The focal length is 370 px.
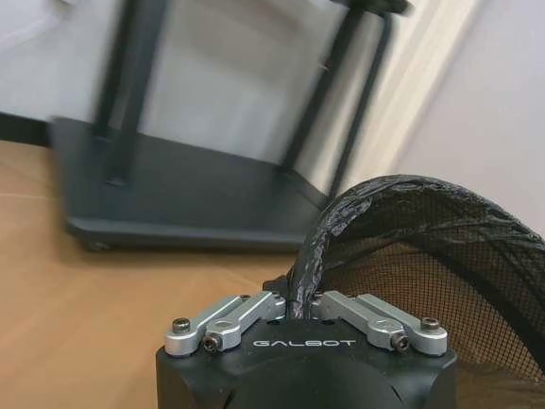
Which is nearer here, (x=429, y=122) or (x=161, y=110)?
(x=161, y=110)

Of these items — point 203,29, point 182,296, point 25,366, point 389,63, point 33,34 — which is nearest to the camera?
point 25,366

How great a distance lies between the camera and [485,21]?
1144 mm

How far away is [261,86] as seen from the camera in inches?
41.85

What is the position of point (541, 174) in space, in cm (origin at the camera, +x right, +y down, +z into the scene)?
(74.6, -8.4, 102.1)

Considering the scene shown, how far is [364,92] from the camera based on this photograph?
87.8 centimetres

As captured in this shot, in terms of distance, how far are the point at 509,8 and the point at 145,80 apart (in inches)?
43.72

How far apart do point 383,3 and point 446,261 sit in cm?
71.0

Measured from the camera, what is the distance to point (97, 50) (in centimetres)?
80.0

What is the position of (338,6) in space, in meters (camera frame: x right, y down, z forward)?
(0.187, -0.563, 1.045)

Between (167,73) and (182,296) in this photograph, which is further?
(167,73)

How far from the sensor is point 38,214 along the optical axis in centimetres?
62.6

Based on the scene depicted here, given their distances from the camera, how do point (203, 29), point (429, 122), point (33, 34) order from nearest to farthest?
1. point (33, 34)
2. point (203, 29)
3. point (429, 122)

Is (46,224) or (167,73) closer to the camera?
(46,224)

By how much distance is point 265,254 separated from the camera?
0.824 metres

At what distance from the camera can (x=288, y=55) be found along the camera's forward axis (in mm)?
1054

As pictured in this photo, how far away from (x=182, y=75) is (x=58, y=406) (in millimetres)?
763

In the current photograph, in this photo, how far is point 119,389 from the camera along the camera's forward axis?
0.418 meters

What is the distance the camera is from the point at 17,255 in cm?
53.0

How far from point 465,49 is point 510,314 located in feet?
3.856

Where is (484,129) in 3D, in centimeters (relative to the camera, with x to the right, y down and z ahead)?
(65.1, -23.0, 113.6)

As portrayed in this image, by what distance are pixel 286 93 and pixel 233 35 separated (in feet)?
0.809

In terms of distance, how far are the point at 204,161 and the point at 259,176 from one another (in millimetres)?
158
